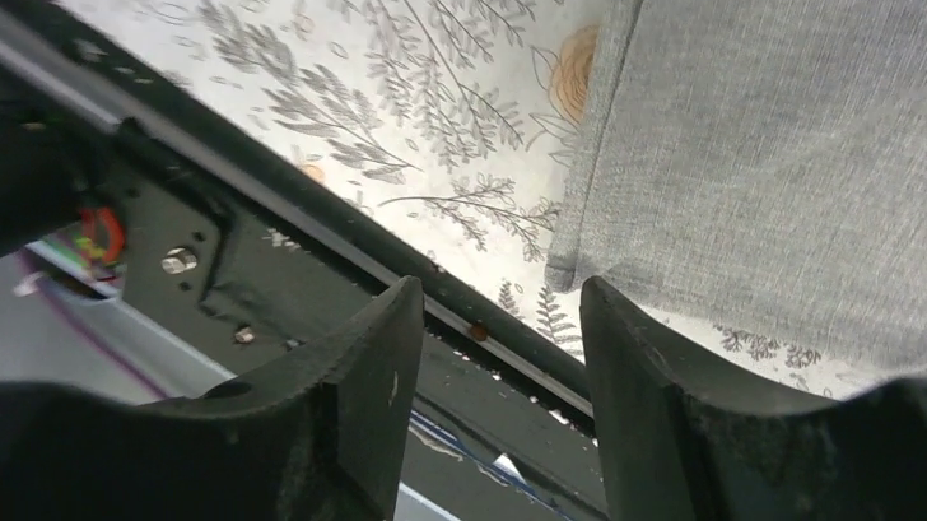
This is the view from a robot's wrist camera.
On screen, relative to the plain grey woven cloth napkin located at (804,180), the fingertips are lower.
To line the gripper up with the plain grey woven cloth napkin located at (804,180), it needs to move 10.8 centimetres right.
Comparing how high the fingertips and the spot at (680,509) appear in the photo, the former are higher.
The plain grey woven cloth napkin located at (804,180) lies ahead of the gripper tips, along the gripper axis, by 5.6 centimetres.
